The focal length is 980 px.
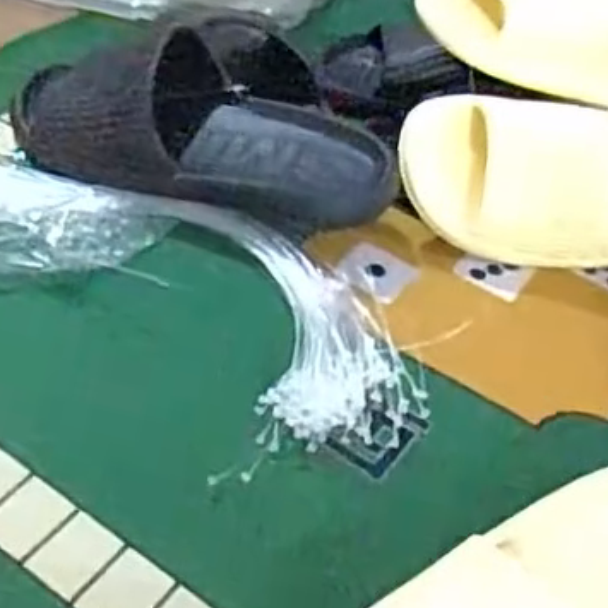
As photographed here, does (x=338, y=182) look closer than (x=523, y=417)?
No

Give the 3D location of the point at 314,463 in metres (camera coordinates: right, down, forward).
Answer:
(0.005, 0.081, 0.507)

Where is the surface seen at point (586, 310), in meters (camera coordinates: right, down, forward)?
(0.178, 0.004, 0.637)

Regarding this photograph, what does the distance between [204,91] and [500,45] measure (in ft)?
0.648

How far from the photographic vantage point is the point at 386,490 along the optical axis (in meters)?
0.510

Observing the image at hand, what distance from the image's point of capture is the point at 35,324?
54.6 cm

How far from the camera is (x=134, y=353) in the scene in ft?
1.761

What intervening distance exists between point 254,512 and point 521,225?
26.8 cm

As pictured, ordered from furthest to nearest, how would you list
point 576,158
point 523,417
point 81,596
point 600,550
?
point 576,158, point 523,417, point 600,550, point 81,596

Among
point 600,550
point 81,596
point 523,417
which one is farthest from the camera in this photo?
point 523,417

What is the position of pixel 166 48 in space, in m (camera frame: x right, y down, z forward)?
(-0.089, -0.166, 0.629)

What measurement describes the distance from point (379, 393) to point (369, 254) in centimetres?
12.1

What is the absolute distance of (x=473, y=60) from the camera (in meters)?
0.652

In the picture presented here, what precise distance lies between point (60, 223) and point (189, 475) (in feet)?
0.606

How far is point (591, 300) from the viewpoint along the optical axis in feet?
2.122

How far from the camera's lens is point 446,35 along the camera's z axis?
649mm

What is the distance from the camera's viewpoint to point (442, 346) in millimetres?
582

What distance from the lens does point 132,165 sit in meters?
0.630

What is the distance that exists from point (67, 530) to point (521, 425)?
0.840ft

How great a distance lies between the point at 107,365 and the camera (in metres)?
0.530

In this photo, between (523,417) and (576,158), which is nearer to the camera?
(523,417)

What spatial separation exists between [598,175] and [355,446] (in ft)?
0.802

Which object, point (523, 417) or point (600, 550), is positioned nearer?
point (600, 550)
